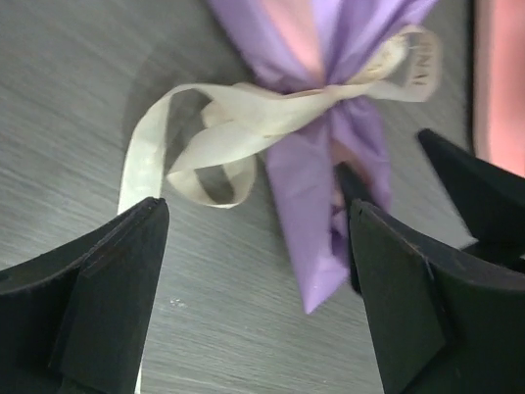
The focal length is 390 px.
**how far is the hand from the cream ribbon @ [247, 117] at the finger tips
Reply in plain English.**
From the fingertips, the distance to the cream ribbon @ [247, 117] comes to 8.1 centimetres.

